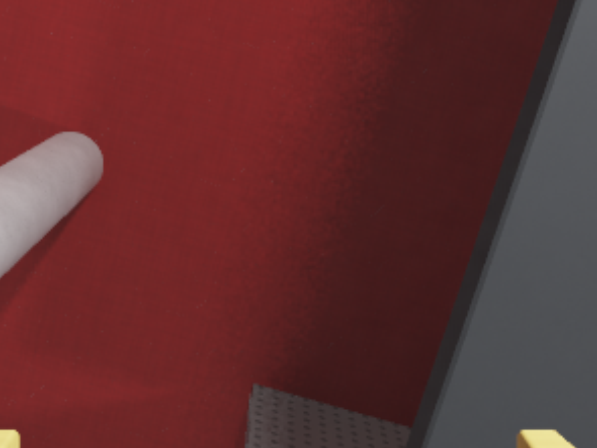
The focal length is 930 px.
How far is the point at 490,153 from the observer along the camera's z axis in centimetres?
127.7

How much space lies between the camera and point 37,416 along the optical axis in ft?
4.457

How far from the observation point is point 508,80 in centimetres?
125.5

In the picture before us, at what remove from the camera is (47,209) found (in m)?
0.974

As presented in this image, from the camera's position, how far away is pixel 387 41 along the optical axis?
1.240m

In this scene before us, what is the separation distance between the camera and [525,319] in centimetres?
42.1
